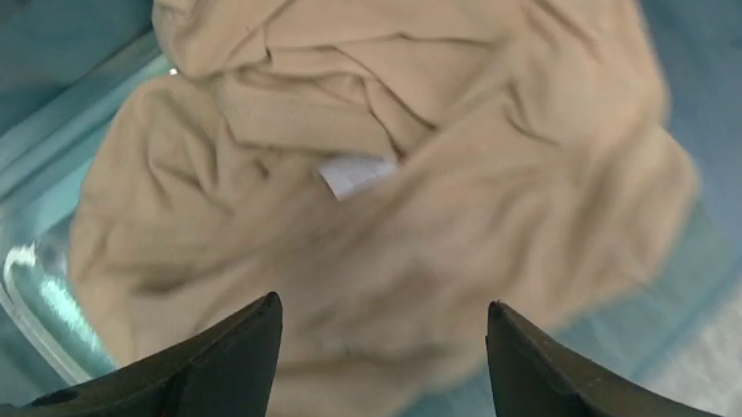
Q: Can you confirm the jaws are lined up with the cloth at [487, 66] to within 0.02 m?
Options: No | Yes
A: No
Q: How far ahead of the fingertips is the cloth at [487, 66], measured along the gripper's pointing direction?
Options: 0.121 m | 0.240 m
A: 0.121 m
